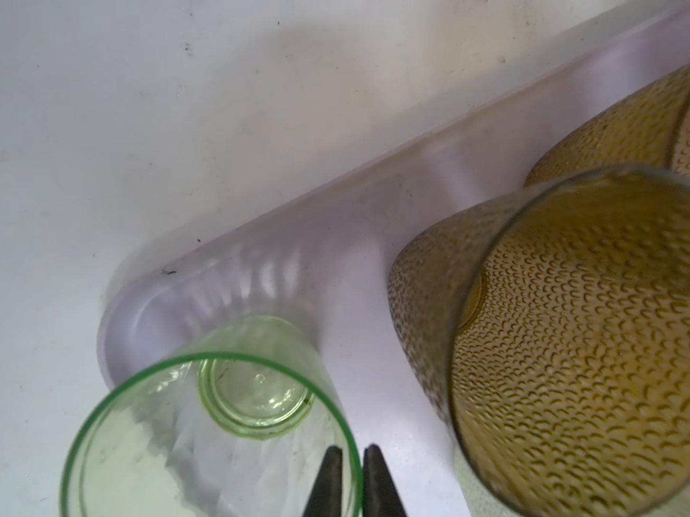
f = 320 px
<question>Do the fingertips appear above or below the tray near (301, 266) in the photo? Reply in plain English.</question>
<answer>The fingertips appear below the tray near (301, 266) in the photo.</answer>
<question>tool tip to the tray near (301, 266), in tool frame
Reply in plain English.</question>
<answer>2.2cm to the left, 2.3cm up and 7.9cm forward in the hand's frame.</answer>
